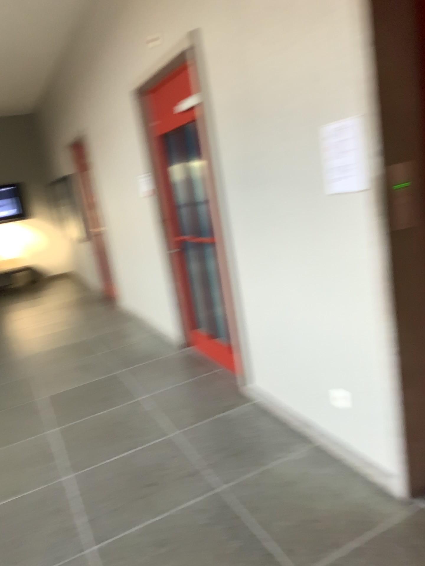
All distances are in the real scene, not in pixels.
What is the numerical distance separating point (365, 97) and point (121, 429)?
2506mm

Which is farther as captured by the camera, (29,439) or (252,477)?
(29,439)

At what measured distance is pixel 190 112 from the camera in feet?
11.5

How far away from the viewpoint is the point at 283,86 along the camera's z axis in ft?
7.55

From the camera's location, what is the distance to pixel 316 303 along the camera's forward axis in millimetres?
2482

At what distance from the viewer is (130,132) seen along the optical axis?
460 centimetres

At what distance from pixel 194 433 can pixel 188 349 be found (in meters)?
1.52

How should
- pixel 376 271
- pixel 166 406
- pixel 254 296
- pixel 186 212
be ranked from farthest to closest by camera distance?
pixel 186 212 → pixel 166 406 → pixel 254 296 → pixel 376 271

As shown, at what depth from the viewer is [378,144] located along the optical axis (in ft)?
5.92

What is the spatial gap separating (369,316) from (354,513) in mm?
889

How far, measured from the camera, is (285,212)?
8.34 ft

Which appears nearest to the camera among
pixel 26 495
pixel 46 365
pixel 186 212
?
pixel 26 495

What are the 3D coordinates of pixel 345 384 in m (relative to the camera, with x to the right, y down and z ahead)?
(0.68, 0.54, 2.42)

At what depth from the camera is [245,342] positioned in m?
3.32

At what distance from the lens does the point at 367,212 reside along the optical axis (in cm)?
199

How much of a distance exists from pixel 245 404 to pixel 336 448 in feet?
2.76

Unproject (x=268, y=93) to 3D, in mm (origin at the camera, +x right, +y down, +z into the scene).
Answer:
(283, -978, 2428)

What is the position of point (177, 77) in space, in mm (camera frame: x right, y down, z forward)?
(-271, -1525, 3498)

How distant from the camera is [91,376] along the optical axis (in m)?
4.23

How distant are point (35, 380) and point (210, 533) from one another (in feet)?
9.16

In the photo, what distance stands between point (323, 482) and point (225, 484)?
497 mm

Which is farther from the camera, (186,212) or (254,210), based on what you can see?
(186,212)

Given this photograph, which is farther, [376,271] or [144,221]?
[144,221]
